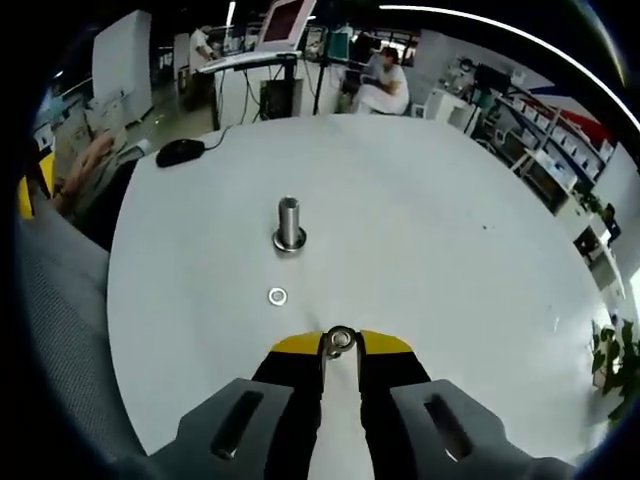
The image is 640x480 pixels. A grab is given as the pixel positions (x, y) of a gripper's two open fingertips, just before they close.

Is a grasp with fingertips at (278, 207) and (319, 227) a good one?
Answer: Yes

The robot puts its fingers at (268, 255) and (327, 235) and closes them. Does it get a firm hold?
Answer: No

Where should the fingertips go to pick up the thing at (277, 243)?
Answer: [[260, 235], [315, 217]]

